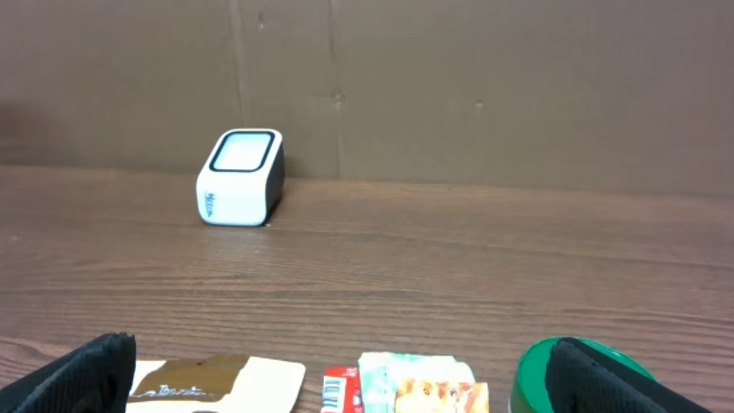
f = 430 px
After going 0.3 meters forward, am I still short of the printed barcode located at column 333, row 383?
No.

